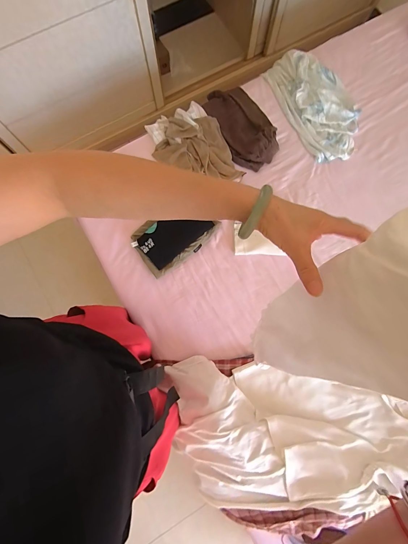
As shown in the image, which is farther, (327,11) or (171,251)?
(327,11)

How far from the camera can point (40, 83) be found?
1039 millimetres

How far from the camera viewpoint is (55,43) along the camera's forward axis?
0.93 meters

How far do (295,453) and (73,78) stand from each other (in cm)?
155.0

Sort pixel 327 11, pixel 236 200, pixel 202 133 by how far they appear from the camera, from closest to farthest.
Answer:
pixel 236 200
pixel 202 133
pixel 327 11

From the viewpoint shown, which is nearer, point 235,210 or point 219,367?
point 235,210

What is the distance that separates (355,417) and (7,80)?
166.1cm

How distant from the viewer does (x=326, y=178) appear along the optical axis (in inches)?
37.86

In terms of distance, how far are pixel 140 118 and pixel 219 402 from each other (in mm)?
1447

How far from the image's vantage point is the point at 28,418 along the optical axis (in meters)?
0.20

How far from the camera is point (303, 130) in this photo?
101.2 centimetres

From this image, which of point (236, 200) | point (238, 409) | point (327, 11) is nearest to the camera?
point (236, 200)

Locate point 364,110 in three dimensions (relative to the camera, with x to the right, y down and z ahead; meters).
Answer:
(0.641, -0.648, 1.049)

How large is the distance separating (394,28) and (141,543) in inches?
96.44

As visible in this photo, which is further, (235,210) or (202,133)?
(202,133)

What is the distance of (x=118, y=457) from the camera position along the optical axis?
0.25 meters

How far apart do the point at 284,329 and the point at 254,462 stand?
19.00 inches

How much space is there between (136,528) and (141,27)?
2.08 metres

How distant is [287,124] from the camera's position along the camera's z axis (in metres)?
1.02

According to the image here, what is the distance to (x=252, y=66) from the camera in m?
1.57

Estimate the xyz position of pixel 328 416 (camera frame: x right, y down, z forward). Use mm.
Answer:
(380, 439, 796)

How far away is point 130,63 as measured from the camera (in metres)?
1.15

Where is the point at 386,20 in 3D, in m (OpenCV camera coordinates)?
(0.791, -1.092, 1.137)
